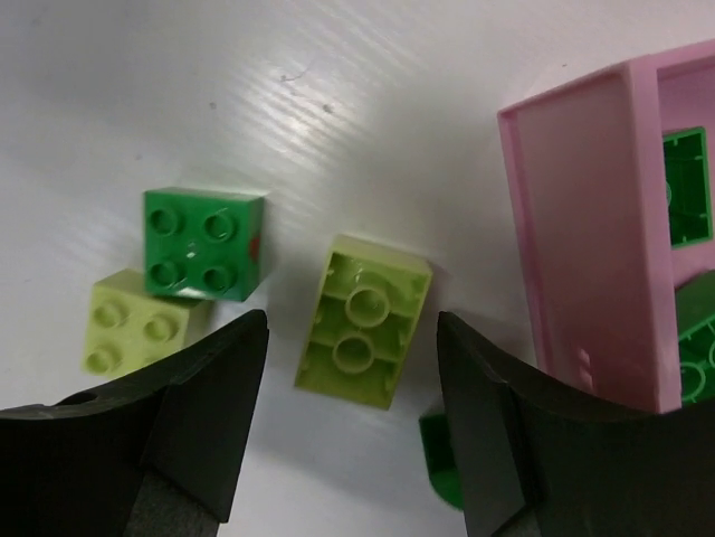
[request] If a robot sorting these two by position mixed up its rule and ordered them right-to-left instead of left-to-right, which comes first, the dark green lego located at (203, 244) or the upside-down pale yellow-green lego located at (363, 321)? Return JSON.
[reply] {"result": "the upside-down pale yellow-green lego"}
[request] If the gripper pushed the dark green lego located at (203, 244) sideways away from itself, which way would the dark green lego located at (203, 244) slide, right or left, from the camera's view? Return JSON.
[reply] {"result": "left"}
